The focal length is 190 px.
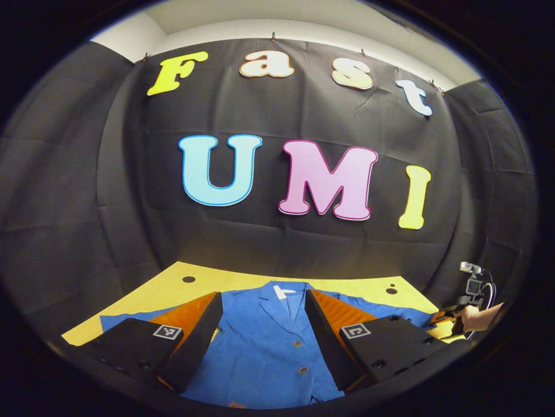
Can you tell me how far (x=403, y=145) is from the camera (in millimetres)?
610

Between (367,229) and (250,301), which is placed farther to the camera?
(367,229)

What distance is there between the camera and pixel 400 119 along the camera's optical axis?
0.59 metres

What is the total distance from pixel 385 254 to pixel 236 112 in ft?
2.93

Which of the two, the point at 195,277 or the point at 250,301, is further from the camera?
the point at 195,277

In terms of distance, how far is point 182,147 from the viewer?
0.64m

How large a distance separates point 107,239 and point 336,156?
1.08 metres

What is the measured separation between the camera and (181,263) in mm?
752

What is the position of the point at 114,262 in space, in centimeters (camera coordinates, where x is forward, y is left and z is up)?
(60.2, 79.2, -29.7)

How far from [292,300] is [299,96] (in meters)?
0.85

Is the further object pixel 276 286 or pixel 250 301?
pixel 276 286

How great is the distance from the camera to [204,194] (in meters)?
0.66

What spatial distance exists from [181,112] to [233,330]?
916mm

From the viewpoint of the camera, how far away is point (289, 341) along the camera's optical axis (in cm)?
33.7

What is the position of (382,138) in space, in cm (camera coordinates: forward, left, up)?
(61.1, -43.0, 32.0)

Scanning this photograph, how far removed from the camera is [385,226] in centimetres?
65.9

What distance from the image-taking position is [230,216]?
2.238ft

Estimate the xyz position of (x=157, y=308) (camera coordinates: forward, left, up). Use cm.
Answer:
(40.2, 36.5, -35.6)

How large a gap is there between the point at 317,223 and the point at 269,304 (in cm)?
36.7

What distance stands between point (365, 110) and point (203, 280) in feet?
3.36

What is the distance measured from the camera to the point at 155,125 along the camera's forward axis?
0.62 metres
